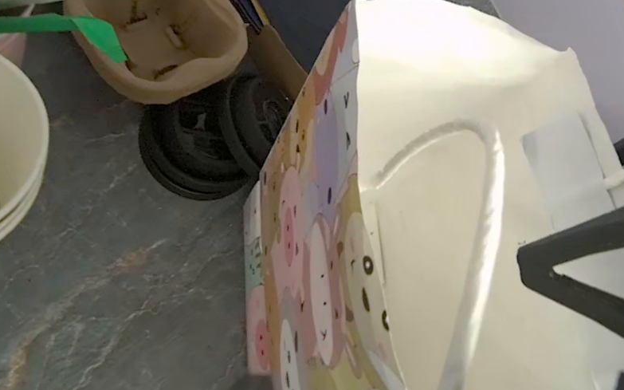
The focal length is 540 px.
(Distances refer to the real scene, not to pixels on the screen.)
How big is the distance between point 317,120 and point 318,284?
0.220ft

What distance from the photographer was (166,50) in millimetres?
436

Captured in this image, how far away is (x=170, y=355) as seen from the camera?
0.40 metres

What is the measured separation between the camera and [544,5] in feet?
2.19

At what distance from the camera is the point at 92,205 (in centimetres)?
40.5

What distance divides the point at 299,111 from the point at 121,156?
7.44 inches

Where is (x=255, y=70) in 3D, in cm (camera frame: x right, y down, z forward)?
(-4.3, -9.6, 44.7)

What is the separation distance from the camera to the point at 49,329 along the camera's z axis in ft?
1.24

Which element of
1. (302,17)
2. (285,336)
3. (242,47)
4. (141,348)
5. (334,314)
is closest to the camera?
(334,314)

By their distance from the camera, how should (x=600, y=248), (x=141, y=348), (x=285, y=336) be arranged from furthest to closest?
1. (x=141, y=348)
2. (x=285, y=336)
3. (x=600, y=248)

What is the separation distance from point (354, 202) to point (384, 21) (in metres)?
0.09

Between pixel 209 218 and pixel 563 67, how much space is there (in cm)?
27.7

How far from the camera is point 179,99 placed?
406 mm

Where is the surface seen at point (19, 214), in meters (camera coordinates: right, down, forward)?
(-0.121, 0.004, 0.270)

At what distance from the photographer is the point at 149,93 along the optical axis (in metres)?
0.39

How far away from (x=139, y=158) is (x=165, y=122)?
3.8 cm

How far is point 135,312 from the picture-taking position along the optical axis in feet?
1.31

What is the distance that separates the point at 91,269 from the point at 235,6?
210mm

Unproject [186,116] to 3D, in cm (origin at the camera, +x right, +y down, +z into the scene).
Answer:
(-8.6, -5.6, 41.4)

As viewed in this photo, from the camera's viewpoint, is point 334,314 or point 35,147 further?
point 35,147

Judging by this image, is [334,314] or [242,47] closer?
[334,314]

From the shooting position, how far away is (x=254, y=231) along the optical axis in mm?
398

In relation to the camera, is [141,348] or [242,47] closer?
[141,348]
